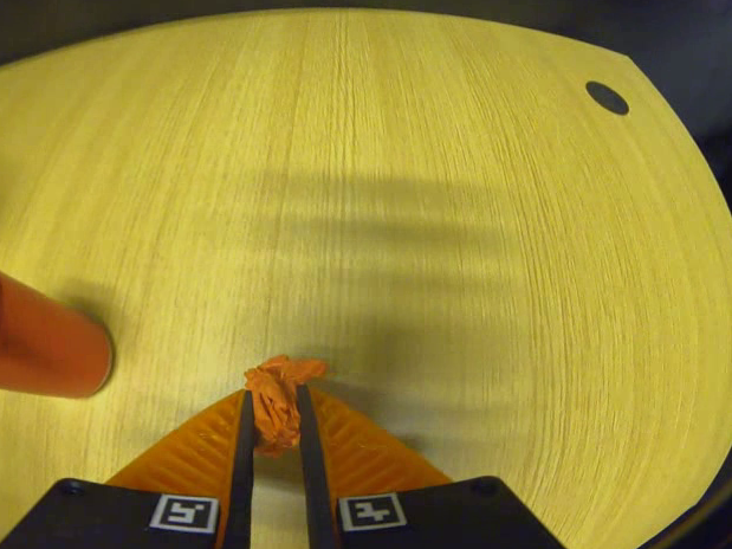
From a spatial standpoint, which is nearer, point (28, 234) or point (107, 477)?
point (107, 477)

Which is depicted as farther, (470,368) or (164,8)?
(164,8)

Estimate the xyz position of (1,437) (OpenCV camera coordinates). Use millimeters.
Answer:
(-234, 142, 141)

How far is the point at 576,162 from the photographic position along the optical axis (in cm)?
25.7

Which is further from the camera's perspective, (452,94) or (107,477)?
(452,94)

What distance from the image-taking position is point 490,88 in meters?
0.28

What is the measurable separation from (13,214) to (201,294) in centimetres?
20.5

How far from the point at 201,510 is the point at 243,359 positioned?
5.16 inches

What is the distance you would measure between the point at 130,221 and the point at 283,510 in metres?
0.22

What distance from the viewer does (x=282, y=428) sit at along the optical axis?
0.13m

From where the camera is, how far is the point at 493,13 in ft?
1.08

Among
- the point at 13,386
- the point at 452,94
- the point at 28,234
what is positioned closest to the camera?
the point at 13,386

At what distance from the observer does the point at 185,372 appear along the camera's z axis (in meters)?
0.18

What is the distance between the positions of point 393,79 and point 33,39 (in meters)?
0.47

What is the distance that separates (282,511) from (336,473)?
103 mm

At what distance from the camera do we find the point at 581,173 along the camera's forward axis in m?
0.25

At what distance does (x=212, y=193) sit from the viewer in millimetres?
226

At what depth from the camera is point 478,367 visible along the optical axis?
0.651ft

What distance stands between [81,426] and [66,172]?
0.754 feet

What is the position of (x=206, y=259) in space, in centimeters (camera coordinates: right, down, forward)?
(-9.4, -0.9, 20.8)

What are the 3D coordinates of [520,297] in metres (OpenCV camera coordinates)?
(0.095, 0.017, 0.215)

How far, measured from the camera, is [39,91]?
0.27m

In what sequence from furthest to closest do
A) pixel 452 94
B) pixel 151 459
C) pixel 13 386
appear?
pixel 452 94, pixel 13 386, pixel 151 459
